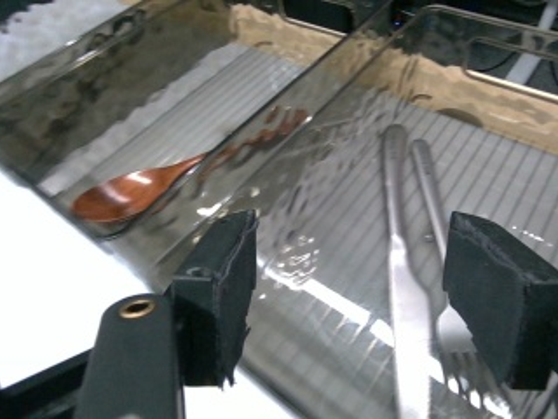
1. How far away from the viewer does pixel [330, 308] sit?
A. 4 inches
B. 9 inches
B
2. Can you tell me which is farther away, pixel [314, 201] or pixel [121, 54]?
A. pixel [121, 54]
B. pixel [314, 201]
A
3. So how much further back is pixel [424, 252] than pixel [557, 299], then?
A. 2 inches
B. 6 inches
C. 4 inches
B
